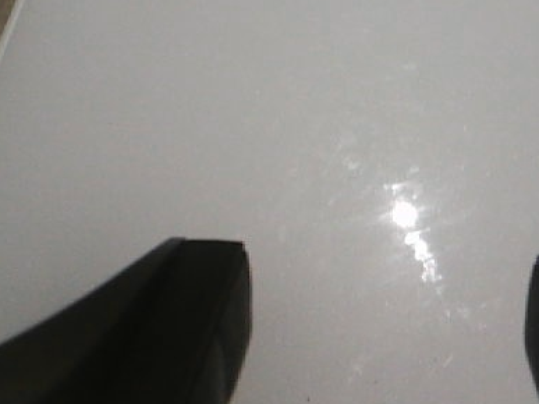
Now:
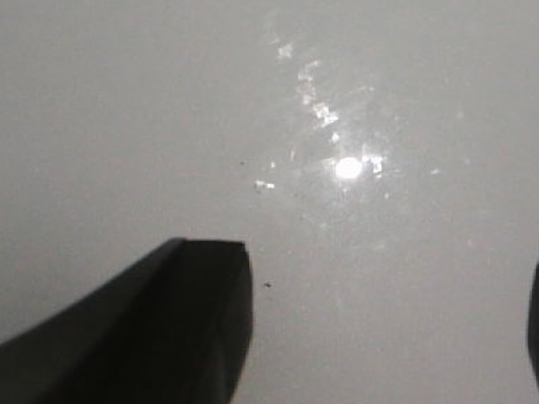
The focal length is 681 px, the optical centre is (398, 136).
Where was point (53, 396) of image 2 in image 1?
on the gripper
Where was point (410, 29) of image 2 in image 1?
[457, 232]
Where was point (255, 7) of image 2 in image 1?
[303, 218]
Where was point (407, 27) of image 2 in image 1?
[454, 228]
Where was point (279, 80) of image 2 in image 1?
[332, 302]
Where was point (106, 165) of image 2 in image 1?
out of view
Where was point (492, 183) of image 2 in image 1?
out of view
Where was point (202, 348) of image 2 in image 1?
on the gripper
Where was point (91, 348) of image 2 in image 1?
on the gripper
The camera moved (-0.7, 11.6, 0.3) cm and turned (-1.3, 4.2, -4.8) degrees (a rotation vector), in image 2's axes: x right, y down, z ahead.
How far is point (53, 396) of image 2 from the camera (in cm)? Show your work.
In image 1: it moves with the camera, so can't triangulate
Estimated depth ≈ 7.2 cm
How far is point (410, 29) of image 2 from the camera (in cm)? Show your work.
In image 1: (457, 232)
Lens distortion: small
With the camera's turn undone = (457, 232) rotated by (1.3, -4.2, 4.8) degrees = (399, 219)
Disparity in y = 219 - 29 = 190 px
Pixels from centre = 219 - 136 = 83 px
Depth = (focal length * move down - pixels from centre * move ahead) / disparity = (681 * 11.6 - 83 * 0.3) / 190 = (7899.6 - 24.9) / 190 = 7874.7 / 190 = 41.4 cm
